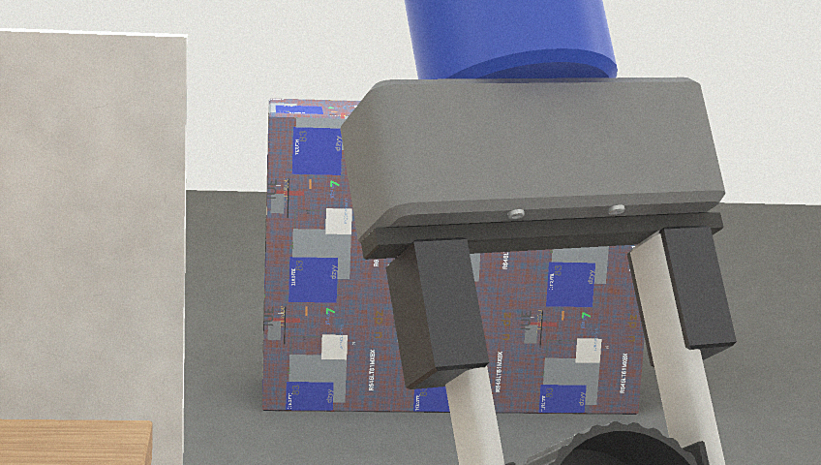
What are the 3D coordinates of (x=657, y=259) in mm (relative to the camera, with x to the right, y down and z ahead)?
(77, 8, 480)

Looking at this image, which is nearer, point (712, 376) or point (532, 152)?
point (532, 152)

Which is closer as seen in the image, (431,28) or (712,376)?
(431,28)

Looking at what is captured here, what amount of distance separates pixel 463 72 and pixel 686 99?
0.075 meters

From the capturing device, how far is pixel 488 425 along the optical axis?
0.437 metres

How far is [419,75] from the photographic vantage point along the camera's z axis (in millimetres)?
487

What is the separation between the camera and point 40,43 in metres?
1.237

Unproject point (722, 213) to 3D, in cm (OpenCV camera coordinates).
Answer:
(107.3, -6.5, 533.4)

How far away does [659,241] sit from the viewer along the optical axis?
48.0 cm

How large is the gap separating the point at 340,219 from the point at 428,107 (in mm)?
2718

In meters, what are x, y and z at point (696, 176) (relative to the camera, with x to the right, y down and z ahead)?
(0.089, -0.017, 0.480)

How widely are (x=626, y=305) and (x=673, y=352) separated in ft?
9.267

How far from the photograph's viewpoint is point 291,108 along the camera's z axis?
3187 mm

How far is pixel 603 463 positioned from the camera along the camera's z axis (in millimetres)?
471

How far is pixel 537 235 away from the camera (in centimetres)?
46.8

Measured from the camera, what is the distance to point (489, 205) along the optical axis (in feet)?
1.486

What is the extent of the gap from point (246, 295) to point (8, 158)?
111.93 inches

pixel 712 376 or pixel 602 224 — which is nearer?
pixel 602 224

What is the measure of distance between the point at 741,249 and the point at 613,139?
14.672 feet

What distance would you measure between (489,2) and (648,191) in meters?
0.075

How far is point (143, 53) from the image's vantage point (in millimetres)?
1247
